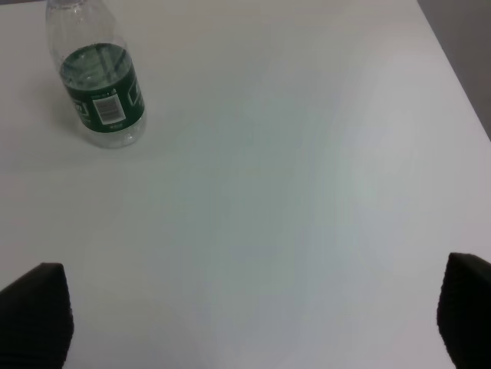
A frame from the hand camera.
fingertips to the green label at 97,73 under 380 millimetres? yep
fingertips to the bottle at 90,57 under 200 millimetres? nope
